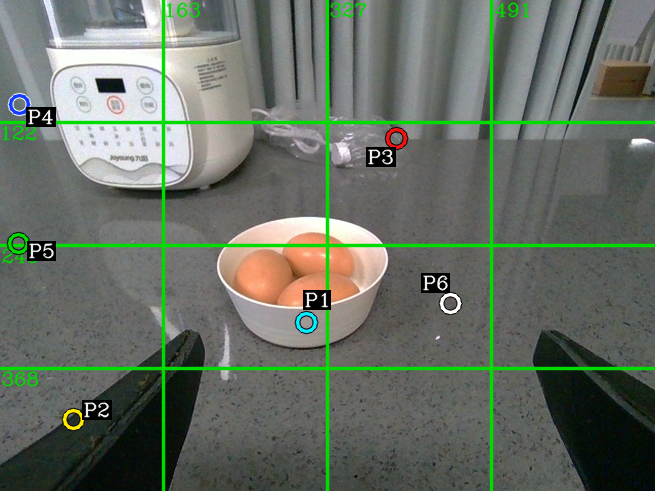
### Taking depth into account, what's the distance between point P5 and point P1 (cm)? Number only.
34.2

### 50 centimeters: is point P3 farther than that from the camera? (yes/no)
yes

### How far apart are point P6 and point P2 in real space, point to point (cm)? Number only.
28.4

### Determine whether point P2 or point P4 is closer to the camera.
point P2

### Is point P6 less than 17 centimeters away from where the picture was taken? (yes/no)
no

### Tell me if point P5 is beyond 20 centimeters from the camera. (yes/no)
yes

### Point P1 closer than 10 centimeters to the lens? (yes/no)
no

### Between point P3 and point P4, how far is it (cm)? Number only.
64.8

